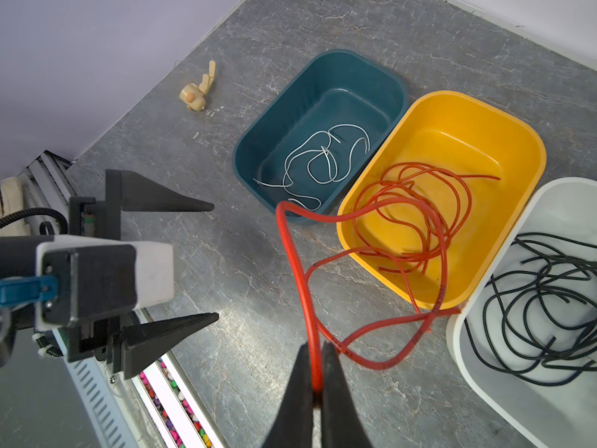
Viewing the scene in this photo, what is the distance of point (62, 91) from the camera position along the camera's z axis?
0.488 metres

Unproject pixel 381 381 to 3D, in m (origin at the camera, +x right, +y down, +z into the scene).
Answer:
(0.102, 0.179, 0.305)

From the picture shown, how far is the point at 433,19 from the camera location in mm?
419

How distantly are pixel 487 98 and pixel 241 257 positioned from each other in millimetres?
440

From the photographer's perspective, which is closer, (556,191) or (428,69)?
(556,191)

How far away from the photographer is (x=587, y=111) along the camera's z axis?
12.70 inches

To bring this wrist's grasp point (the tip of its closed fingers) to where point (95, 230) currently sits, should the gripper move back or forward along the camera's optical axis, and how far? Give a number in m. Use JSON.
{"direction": "forward", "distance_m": 0.088}

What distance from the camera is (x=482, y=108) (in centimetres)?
29.5

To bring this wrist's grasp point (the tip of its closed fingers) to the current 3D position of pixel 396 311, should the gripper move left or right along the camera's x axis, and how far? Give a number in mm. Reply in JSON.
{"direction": "right", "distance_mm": 122}

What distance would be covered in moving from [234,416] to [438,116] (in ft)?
1.530

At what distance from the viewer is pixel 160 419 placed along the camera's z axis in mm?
360

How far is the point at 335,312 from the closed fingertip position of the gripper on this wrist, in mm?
253

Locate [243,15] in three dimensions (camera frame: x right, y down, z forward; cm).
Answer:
(-11.5, -41.8, 53.2)

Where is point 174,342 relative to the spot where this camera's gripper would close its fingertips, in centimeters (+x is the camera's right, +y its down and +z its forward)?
(-10.5, 4.2, 11.8)

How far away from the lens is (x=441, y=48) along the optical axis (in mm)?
401

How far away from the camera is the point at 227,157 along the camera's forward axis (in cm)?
44.3

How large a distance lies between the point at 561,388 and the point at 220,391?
0.400 metres

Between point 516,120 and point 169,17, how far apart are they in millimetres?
630

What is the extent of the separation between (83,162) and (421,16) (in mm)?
692

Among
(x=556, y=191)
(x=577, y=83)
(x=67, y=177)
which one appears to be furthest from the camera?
(x=67, y=177)

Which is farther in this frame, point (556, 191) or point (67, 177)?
point (67, 177)

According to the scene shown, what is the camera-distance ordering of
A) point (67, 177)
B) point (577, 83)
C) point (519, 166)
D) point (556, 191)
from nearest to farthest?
point (556, 191) → point (519, 166) → point (577, 83) → point (67, 177)

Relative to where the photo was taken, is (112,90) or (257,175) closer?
(257,175)

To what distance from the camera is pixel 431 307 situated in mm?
254

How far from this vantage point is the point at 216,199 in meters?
0.426

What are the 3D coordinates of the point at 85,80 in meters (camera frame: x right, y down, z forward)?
(-0.401, -0.254, 0.495)

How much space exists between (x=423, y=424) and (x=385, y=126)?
1.218 feet
